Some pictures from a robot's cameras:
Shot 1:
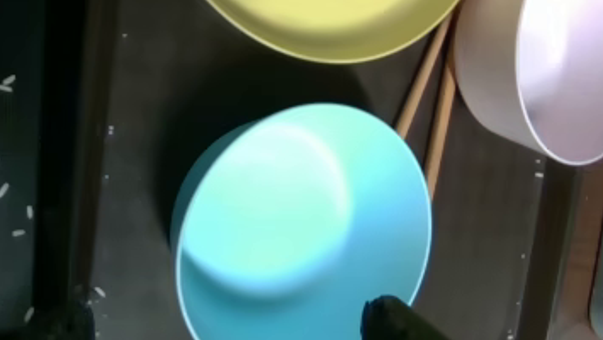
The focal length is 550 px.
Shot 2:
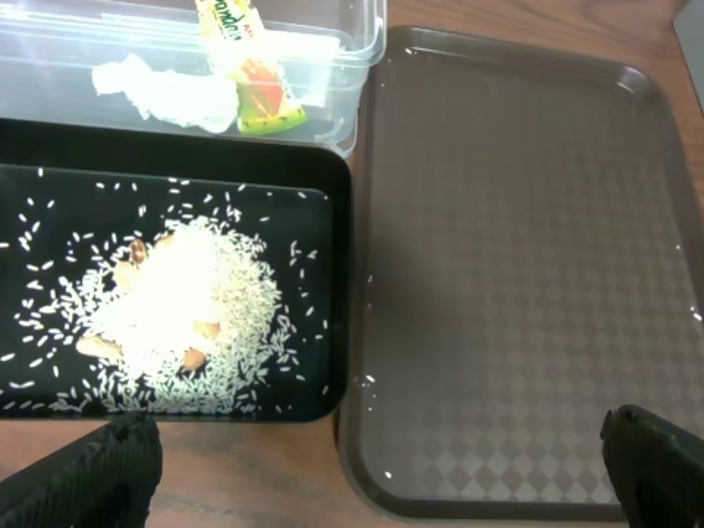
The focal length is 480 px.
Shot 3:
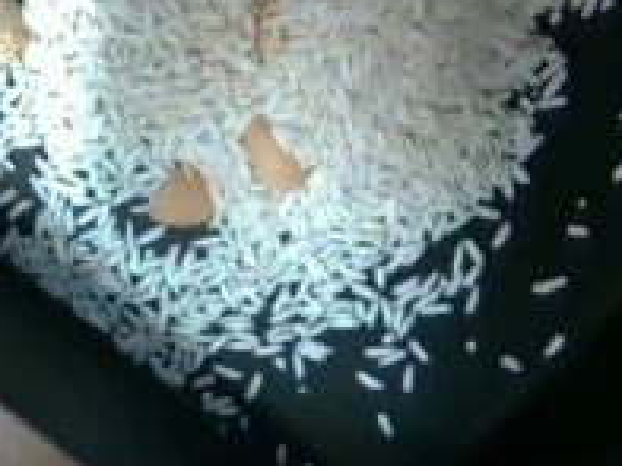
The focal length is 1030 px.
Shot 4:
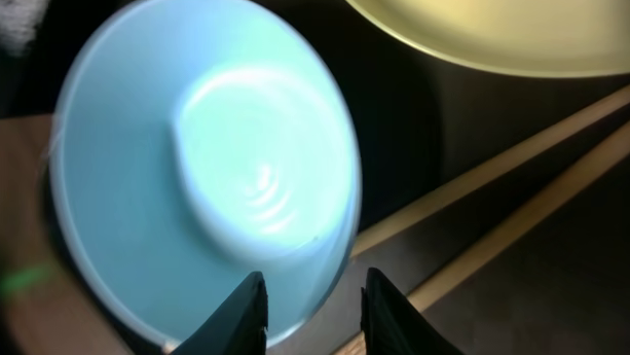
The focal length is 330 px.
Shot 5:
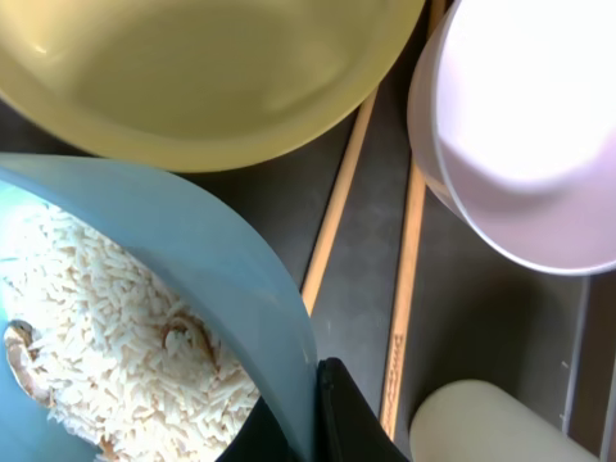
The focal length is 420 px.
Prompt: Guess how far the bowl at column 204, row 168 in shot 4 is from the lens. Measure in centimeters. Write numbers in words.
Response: sixteen centimetres

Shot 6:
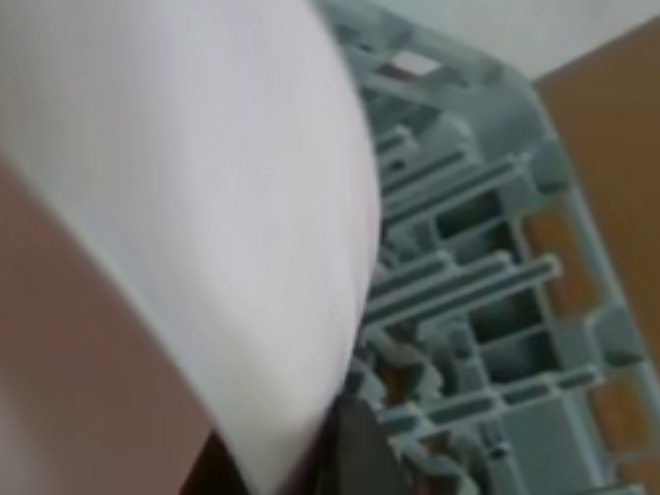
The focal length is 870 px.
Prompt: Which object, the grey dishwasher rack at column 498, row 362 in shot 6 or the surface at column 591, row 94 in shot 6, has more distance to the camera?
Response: the surface at column 591, row 94 in shot 6

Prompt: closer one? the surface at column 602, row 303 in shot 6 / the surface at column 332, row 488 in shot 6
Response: the surface at column 332, row 488 in shot 6

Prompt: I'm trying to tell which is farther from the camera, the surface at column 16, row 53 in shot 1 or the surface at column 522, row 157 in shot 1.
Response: the surface at column 522, row 157 in shot 1

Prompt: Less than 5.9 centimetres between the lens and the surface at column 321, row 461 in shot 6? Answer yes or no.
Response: no

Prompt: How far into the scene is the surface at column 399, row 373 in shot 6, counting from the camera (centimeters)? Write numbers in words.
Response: forty-two centimetres

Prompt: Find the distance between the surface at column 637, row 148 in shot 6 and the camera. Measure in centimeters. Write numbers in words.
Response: sixty-three centimetres

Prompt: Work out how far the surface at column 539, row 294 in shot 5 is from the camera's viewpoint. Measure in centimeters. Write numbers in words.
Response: twenty centimetres

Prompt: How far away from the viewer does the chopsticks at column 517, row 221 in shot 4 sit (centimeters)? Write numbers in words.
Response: twelve centimetres

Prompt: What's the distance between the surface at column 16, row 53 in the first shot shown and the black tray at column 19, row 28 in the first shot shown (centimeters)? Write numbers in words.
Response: one centimetre

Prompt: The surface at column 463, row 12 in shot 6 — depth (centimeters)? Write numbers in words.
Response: fifty-four centimetres

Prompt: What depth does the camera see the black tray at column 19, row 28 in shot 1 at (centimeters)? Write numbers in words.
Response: twenty centimetres

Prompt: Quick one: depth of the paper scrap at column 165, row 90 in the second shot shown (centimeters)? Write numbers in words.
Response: thirty-four centimetres

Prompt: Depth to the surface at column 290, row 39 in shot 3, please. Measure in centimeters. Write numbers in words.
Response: twenty centimetres

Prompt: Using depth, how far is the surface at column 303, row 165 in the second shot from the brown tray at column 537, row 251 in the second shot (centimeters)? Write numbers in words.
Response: nineteen centimetres

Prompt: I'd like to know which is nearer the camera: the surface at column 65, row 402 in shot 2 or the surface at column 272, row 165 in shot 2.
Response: the surface at column 65, row 402 in shot 2

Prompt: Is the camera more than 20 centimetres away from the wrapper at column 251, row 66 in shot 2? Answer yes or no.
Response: yes

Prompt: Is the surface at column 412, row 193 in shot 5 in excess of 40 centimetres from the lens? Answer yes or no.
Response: no

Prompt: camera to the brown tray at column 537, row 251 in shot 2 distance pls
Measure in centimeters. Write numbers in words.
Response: thirty-seven centimetres

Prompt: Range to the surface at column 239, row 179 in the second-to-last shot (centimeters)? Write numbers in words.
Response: eighteen centimetres

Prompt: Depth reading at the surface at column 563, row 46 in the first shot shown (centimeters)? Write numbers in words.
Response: thirty-four centimetres

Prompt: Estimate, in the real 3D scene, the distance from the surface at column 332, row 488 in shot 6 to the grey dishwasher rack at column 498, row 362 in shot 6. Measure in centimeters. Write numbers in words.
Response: forty-two centimetres

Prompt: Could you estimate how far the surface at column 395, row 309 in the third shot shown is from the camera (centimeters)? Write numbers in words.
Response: twenty-three centimetres

